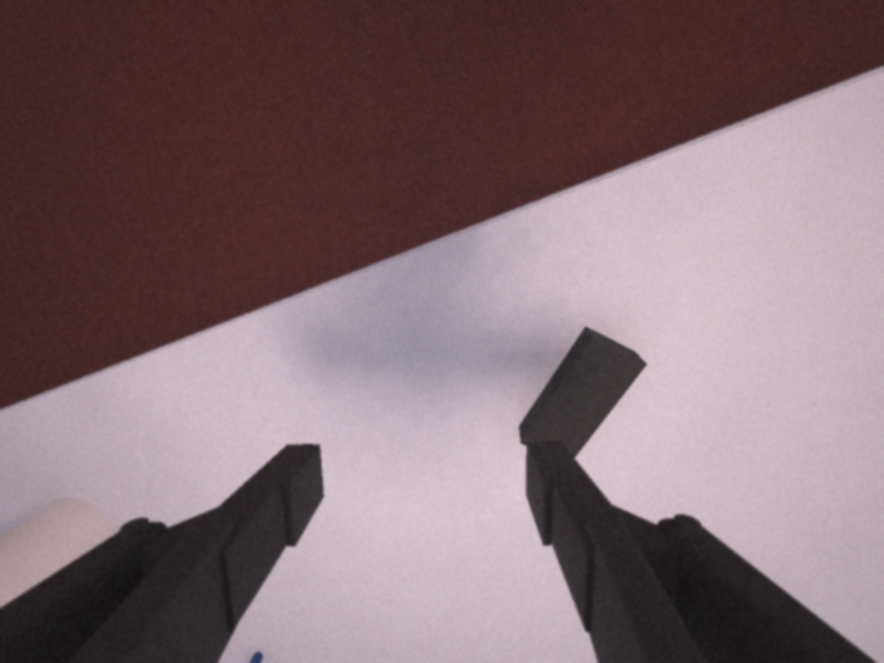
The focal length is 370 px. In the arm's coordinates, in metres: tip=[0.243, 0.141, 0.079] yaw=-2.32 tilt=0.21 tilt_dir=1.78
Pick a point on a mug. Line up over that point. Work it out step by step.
Mug: pixel (49, 543)
Spot straight below the gripper: (460, 339)
Gap right in the picture: about -0.329 m
Gap up in the picture: about -0.166 m
Picture right, in the arm's axes = (cos(yaw), sin(yaw)) = (cos(-2.32), sin(-2.32)) = (-0.681, -0.732)
Picture up, in the arm's axes = (-sin(yaw), cos(yaw)) = (0.732, -0.681)
Move = gap right * picture right + gap up * picture up = -0.329 * (-0.681, -0.732) + (-0.166) * (0.732, -0.681) = (0.103, 0.354) m
Goal = tip + move = (0.243, 0.141) + (0.103, 0.354) = (0.346, 0.495) m
Length of the move = sqrt(0.103^2 + 0.354^2) = 0.369 m
Already lined up (within 0.02 m)? 0.369 >= 0.02, so no
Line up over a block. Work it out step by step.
Block: pixel (582, 391)
Spot straight below the gripper: (460, 339)
Gap right in the picture: about 0.071 m
Gap up in the picture: about -0.022 m
Picture right, in the arm's axes = (cos(yaw), sin(yaw)) = (cos(-2.32), sin(-2.32)) = (-0.681, -0.732)
Picture up, in the arm's axes = (-sin(yaw), cos(yaw)) = (0.732, -0.681)
Move = gap right * picture right + gap up * picture up = 0.071 * (-0.681, -0.732) + (-0.022) * (0.732, -0.681) = (-0.064, -0.037) m
Goal = tip + move = (0.243, 0.141) + (-0.064, -0.037) = (0.179, 0.104) m
Length of the move = sqrt((-0.064)^2 + (-0.037)^2) = 0.074 m
Already lined up (within 0.02 m)? 0.074 >= 0.02, so no
